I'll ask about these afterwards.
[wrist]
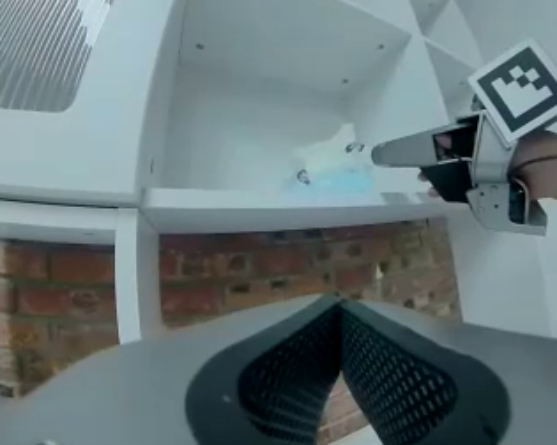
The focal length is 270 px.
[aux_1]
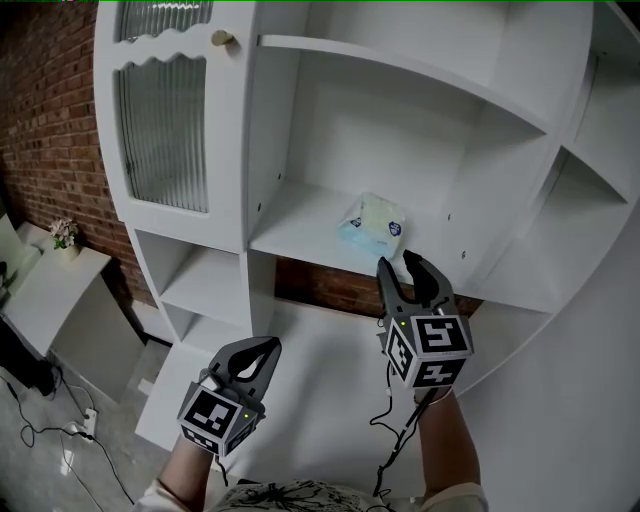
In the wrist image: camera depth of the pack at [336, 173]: 12 inches
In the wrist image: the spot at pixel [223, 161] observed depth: 18 inches
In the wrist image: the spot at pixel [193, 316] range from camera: 19 inches
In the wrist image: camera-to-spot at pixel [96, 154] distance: 7 inches
